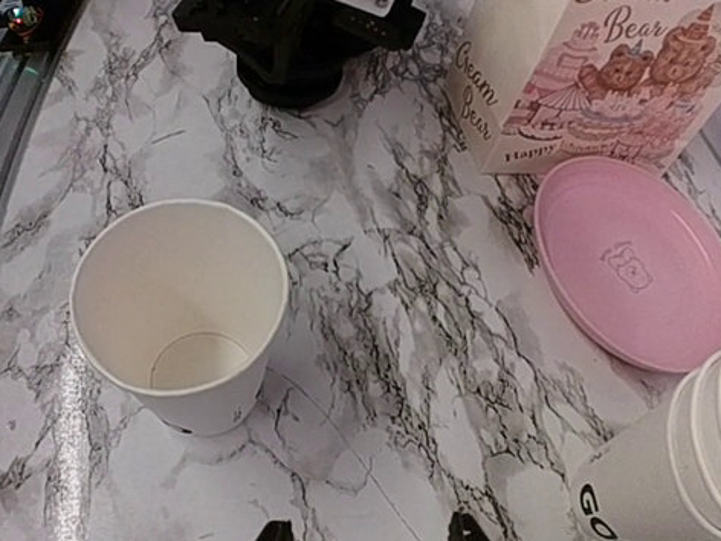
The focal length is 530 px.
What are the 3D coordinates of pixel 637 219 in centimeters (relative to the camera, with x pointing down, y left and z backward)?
(-4.5, -24.0, -41.3)

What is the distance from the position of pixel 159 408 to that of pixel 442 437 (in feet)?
0.54

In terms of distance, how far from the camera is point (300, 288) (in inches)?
13.01

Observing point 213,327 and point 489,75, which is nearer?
point 213,327

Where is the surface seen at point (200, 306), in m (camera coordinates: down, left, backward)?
(0.020, 0.089, -0.285)

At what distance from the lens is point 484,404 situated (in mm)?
307

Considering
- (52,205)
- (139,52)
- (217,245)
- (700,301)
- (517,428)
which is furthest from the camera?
(139,52)

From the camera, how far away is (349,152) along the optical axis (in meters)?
0.40

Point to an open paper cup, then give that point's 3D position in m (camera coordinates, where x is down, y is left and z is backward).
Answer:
[187, 312], at (0.024, 0.098, -0.287)

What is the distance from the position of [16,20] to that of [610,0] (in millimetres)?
525

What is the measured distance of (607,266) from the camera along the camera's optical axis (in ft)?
1.24

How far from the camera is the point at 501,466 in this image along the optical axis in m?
0.29

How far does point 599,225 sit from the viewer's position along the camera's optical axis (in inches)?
15.79

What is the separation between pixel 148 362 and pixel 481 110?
30.4 centimetres

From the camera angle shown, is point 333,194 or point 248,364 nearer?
point 248,364

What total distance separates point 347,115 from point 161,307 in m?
0.24

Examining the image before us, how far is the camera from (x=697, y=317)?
36.2 cm

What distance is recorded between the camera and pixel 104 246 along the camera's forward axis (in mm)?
202
